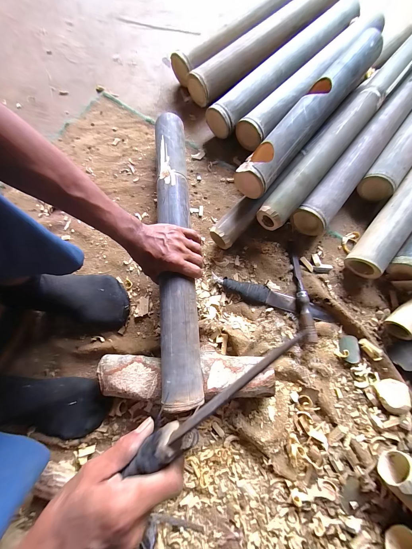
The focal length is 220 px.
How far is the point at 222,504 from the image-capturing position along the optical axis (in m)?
0.41

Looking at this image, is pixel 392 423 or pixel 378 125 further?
pixel 378 125

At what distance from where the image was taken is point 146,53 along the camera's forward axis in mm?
656

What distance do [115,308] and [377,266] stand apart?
552 mm

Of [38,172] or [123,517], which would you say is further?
[38,172]

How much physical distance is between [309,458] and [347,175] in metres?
0.58

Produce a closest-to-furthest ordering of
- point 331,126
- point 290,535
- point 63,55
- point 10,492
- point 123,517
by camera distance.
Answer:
point 123,517 → point 10,492 → point 290,535 → point 331,126 → point 63,55

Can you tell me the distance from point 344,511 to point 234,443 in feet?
0.73

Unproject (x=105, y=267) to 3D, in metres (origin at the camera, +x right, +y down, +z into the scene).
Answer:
(-0.233, -0.015, 0.513)

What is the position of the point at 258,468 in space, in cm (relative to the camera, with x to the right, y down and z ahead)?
(10.0, 37.1, 42.3)

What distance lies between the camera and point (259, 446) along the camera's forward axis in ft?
1.36

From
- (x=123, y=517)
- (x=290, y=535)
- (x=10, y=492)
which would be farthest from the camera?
(x=290, y=535)

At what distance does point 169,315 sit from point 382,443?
0.48 meters

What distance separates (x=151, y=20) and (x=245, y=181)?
675 millimetres

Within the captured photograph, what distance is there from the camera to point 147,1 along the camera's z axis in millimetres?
692

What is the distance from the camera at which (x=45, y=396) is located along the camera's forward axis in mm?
401

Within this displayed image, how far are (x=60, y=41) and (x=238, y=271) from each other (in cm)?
86.2

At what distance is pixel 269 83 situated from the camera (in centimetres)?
54.7

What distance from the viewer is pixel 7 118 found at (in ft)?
0.81

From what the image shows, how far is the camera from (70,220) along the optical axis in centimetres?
53.8

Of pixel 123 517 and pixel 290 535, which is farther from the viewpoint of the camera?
pixel 290 535

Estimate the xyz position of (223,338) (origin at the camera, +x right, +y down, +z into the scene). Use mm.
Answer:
(37, 136, 468)

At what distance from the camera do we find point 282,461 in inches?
16.66
